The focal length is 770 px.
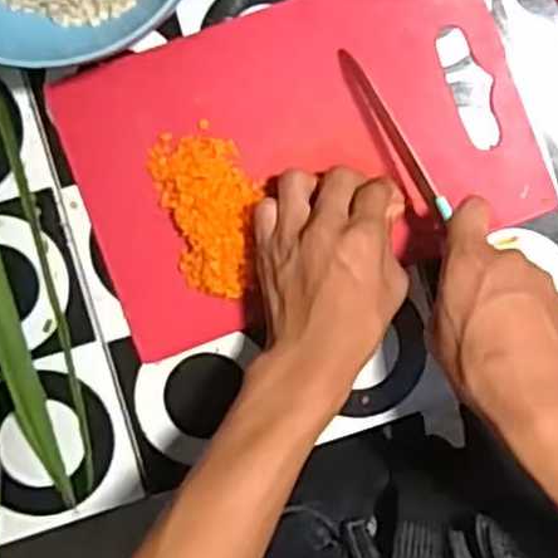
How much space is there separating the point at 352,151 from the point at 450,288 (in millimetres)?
117

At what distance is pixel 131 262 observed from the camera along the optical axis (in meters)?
0.50

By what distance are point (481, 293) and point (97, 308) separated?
0.801ft

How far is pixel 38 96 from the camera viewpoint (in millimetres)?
485

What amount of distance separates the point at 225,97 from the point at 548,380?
25.6cm

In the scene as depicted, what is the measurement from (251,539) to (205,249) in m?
0.17

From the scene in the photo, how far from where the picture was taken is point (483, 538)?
0.40 metres

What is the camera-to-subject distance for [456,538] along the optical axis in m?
0.40

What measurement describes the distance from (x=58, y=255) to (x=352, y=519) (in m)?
0.23

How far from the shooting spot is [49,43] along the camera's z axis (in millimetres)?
454

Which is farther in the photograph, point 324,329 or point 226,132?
point 226,132

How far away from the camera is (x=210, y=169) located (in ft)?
1.55

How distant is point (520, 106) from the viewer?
460 mm

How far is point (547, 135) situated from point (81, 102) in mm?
292

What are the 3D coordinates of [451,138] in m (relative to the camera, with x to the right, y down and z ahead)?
(0.109, -0.088, 0.466)

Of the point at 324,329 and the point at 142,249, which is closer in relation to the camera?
the point at 324,329

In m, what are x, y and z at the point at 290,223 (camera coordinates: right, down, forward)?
(0.008, -0.033, 0.434)

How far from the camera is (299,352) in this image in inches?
16.48

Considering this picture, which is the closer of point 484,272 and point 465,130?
point 484,272

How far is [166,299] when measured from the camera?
500 millimetres

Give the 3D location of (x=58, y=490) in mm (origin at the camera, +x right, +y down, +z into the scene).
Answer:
(-128, 122, 519)
